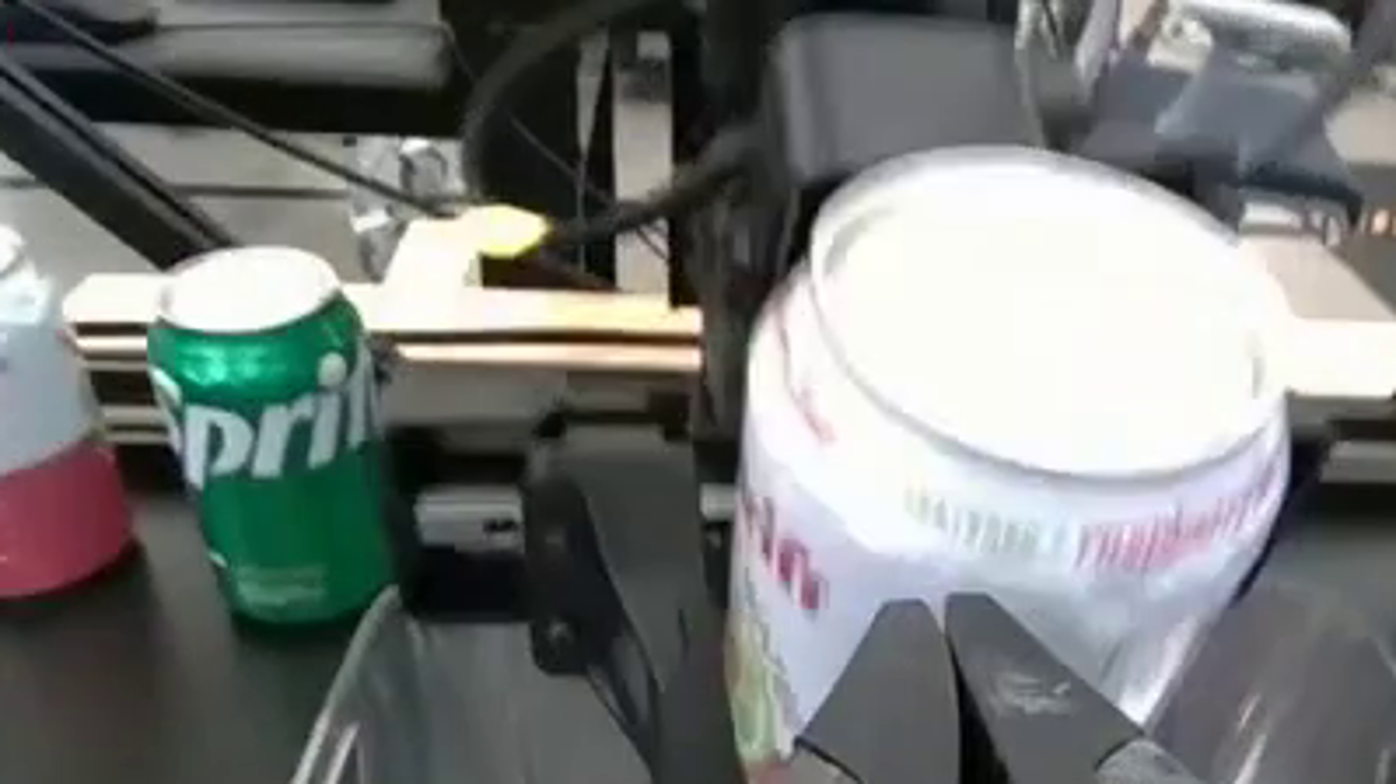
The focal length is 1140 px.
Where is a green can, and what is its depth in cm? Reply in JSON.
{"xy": [257, 355], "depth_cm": 34.1}
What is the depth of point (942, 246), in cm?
13.5
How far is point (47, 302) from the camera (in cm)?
36.7
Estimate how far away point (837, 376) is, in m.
0.124
